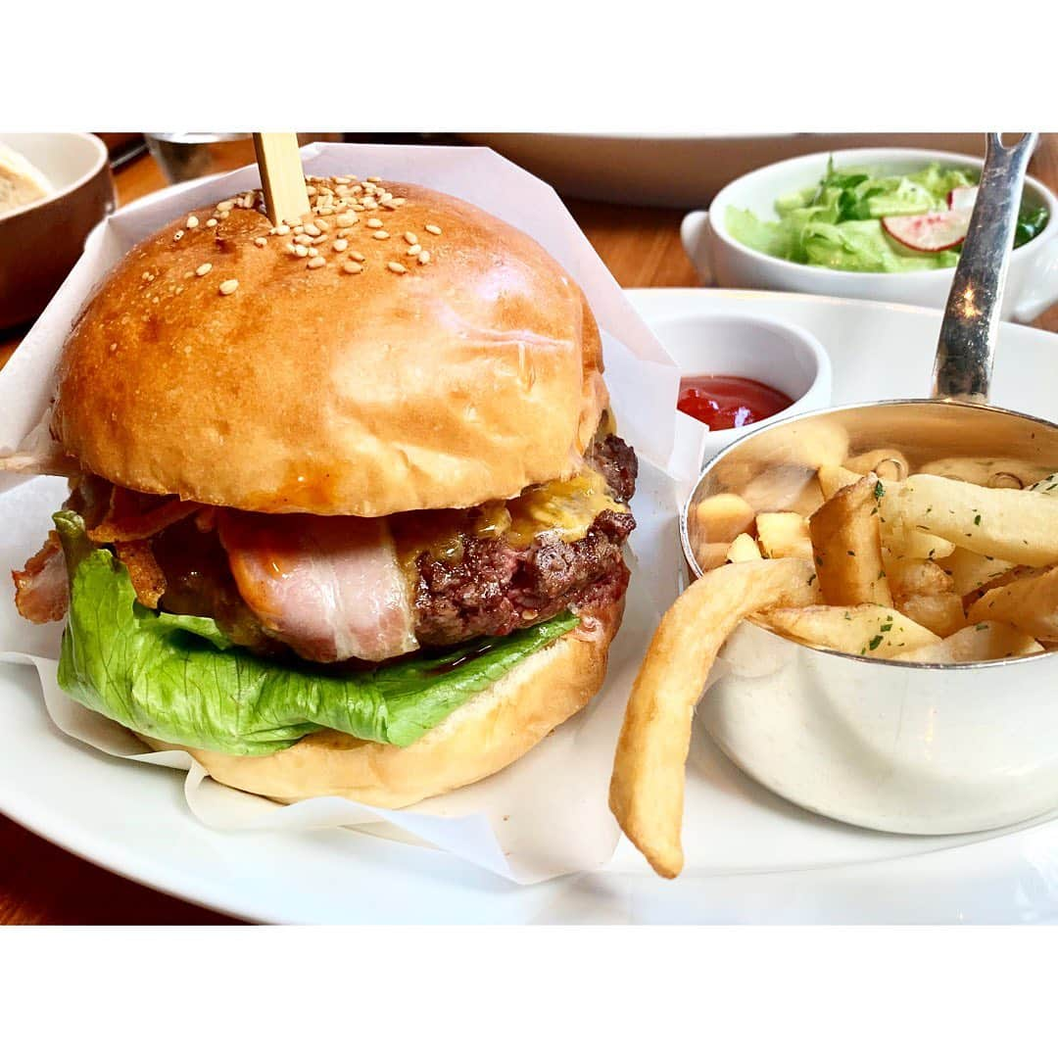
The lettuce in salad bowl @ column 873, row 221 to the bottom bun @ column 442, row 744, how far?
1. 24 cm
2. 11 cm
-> 1. 24 cm
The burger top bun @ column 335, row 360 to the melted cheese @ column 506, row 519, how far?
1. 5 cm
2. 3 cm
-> 1. 5 cm
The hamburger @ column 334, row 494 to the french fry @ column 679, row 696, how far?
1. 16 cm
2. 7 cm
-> 2. 7 cm
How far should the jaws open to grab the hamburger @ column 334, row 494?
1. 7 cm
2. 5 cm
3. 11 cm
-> 3. 11 cm
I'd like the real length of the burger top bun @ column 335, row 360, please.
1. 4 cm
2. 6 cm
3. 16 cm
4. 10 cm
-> 4. 10 cm
